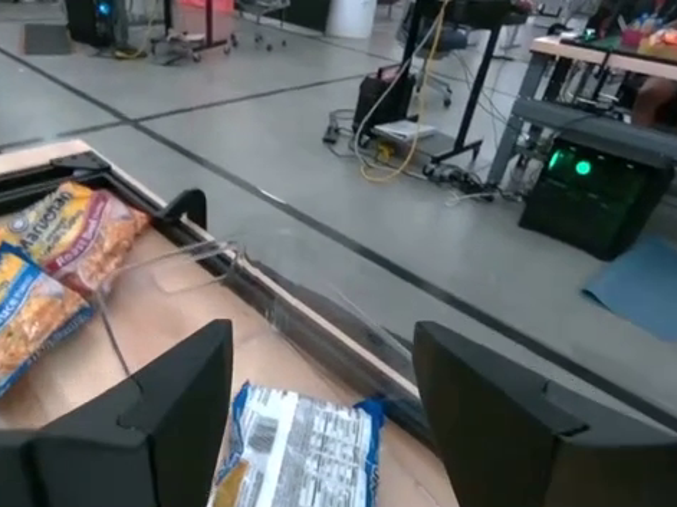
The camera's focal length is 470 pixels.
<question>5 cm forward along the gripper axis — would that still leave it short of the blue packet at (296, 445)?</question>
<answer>Yes.</answer>
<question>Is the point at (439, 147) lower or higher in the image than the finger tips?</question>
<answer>Higher.</answer>
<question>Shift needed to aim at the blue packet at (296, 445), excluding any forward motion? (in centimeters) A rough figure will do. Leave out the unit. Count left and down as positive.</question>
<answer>+0, +13</answer>
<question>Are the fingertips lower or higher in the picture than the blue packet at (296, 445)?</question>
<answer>Higher.</answer>
